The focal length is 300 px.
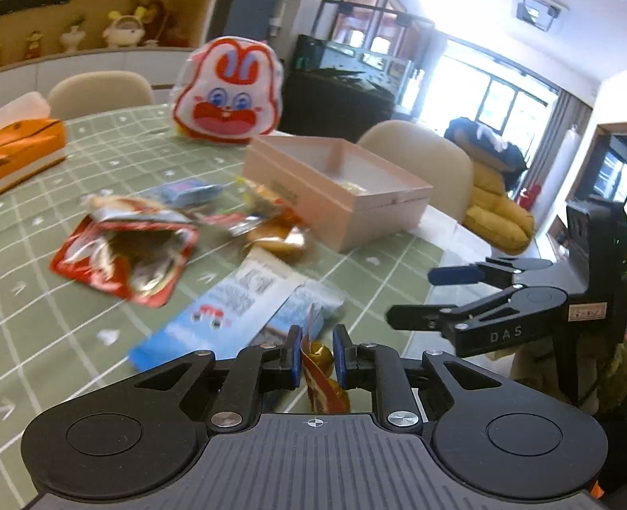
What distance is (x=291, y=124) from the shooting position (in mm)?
2316

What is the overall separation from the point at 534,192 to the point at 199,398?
469.0 centimetres

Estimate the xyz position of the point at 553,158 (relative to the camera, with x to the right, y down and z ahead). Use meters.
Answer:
(3.486, -1.416, 3.146)

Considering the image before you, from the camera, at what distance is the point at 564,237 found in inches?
102.16

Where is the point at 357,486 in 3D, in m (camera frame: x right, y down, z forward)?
(0.008, 0.040, 0.040)

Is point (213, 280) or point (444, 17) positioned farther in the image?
point (444, 17)

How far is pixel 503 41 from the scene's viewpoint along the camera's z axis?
2.714 m

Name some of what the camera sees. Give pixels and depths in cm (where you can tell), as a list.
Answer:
- pink box [355, 212]: 30.1 cm
- gold-sweet packet [322, 374]

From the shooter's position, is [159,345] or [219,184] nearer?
[159,345]

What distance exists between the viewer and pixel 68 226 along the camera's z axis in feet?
0.765

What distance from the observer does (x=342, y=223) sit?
30.7 centimetres

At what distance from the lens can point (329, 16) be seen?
2.053 meters

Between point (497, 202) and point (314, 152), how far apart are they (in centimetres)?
204.9

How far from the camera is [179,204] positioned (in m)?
0.290

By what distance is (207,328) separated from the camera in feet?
0.601

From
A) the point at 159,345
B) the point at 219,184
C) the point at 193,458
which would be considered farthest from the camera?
the point at 219,184

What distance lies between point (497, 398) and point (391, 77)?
2.319 meters

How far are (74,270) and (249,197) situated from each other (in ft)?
0.628
